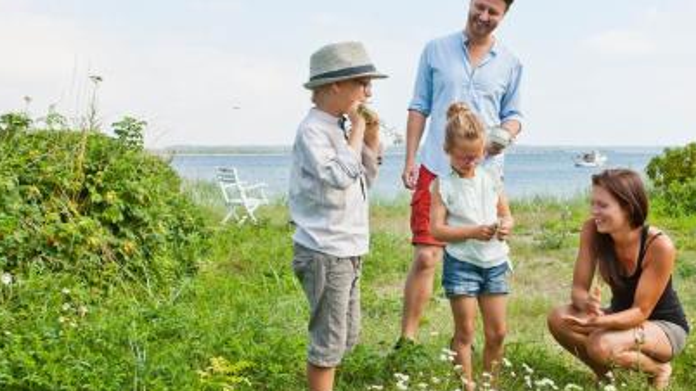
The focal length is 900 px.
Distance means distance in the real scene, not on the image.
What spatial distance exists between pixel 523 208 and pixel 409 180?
1008 cm

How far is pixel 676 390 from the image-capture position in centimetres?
450

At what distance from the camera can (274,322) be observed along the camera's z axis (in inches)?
231

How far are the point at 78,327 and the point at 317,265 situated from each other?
1.84 m

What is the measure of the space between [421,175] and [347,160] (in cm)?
135

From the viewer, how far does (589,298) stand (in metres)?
4.51

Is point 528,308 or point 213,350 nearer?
point 213,350

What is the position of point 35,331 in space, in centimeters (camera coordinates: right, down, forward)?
(-167, 73, 497)

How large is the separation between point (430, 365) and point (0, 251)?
299 cm

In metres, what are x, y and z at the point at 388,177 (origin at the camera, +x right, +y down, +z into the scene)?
(3.21, -1.43, 70.62)

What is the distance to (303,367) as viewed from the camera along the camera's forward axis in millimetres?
4958

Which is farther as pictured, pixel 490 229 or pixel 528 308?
pixel 528 308

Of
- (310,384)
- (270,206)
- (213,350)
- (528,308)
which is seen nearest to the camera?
(310,384)

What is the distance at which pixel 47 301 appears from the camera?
18.5 feet

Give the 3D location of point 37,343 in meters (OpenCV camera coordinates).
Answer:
(-1.54, 0.73, 4.61)

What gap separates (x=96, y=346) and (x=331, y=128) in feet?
6.01

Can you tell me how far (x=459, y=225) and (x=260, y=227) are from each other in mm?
7290

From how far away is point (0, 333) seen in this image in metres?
4.89

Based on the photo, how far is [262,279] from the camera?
306 inches

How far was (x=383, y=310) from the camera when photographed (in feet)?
22.8

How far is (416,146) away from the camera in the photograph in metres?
5.30

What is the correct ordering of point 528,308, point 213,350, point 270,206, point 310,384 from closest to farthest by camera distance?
1. point 310,384
2. point 213,350
3. point 528,308
4. point 270,206

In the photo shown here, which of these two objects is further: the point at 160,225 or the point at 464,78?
the point at 160,225
